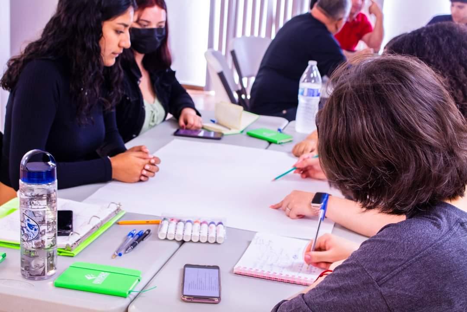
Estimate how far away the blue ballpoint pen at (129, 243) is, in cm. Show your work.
Edge pixels: (141, 230), (117, 255)
True size parallel to the image plane ≈ 7.5 cm
Size in the image = √((141 − 117)² + (255 − 230)²) = 35 px
Focal length ≈ 530 px
Distance = focal length × true size / size in the image = 530 × 7.5 / 35 = 113.6 cm
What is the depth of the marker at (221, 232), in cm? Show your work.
Edge pixels: (220, 221), (220, 243)
True size parallel to the image plane ≈ 4.9 cm
Size in the image = 243 − 221 = 22 px
Distance = focal length × true size / size in the image = 530 × 4.9 / 22 = 118.0 cm
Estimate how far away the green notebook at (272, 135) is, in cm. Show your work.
Edge pixels: (247, 131), (292, 140)
True size parallel to the image plane ≈ 18.4 cm
Size in the image = √((292 − 247)² + (140 − 131)²) = 46 px
Distance = focal length × true size / size in the image = 530 × 18.4 / 46 = 212.0 cm
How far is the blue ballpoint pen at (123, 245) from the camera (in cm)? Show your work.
Edge pixels: (135, 229), (113, 258)
True size parallel to the image plane ≈ 7.7 cm
Size in the image = √((135 − 113)² + (258 − 229)²) = 36 px
Distance = focal length × true size / size in the image = 530 × 7.7 / 36 = 113.4 cm
